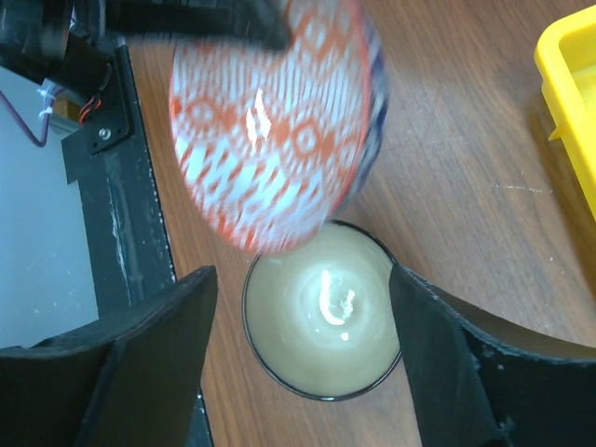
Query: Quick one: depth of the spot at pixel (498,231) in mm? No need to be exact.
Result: around 290 millimetres
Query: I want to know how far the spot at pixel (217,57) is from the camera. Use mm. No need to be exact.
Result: around 166 millimetres
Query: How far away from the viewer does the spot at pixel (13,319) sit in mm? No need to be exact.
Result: around 464 millimetres
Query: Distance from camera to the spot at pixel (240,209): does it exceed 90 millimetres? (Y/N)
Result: Y
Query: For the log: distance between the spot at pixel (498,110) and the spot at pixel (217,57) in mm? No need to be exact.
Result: around 243 millimetres
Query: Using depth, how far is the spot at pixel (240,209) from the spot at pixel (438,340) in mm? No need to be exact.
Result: around 115 millimetres
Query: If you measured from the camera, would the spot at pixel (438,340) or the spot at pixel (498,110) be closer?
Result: the spot at pixel (438,340)
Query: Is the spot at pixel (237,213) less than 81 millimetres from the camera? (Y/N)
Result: N
